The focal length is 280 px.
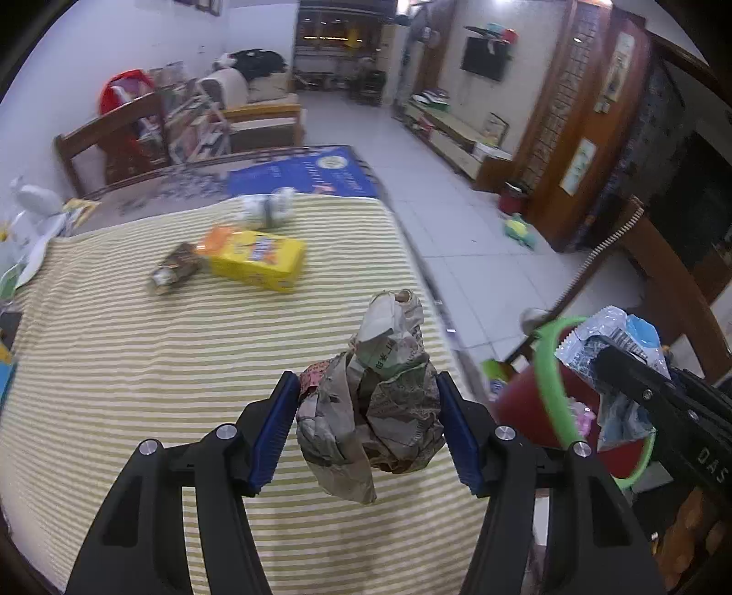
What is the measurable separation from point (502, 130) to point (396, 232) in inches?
103.89

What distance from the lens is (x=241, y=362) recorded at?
25.6 cm

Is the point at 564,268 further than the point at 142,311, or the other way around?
the point at 564,268

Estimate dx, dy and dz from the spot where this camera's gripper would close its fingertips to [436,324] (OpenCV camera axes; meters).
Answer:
(0.080, -0.016, 0.184)

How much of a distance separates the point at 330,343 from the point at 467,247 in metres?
1.602

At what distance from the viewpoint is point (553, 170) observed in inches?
65.58

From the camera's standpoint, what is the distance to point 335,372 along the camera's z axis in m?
0.095

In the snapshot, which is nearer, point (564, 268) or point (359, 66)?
point (564, 268)

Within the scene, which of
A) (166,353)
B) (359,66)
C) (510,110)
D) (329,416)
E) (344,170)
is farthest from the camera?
(359,66)

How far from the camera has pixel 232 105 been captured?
5.097ft

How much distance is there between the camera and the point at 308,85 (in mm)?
4243

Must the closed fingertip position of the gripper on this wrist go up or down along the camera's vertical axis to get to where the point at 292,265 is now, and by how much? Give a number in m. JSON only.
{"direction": "up", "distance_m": 0.081}

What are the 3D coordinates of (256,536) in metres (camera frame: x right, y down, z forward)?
(-0.090, 0.186, 0.161)

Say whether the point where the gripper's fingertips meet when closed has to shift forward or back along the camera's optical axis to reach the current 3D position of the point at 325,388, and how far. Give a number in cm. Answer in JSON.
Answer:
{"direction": "back", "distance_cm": 3.7}

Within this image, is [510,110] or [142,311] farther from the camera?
[510,110]

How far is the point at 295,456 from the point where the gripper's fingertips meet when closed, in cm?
13.5

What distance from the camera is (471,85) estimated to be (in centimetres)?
224.5

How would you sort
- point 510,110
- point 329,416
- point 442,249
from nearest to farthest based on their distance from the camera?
point 329,416 → point 442,249 → point 510,110

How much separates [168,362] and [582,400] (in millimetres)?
595

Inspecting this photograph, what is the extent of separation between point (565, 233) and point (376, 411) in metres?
2.429

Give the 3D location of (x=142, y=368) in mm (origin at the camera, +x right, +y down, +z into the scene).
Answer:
(-240, 64, 227)

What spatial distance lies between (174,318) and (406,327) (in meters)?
0.291

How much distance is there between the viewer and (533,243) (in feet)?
5.936

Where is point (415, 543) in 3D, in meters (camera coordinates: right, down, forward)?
(0.042, 0.198, 0.173)

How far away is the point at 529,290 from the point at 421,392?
1.756 metres

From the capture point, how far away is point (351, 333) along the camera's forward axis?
294mm

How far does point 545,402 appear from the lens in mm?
223
